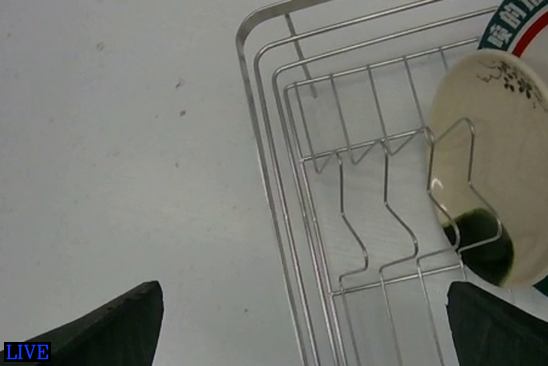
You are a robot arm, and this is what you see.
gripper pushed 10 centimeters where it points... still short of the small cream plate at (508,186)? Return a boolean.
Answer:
true
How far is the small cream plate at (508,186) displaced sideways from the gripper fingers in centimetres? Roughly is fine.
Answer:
right: 13
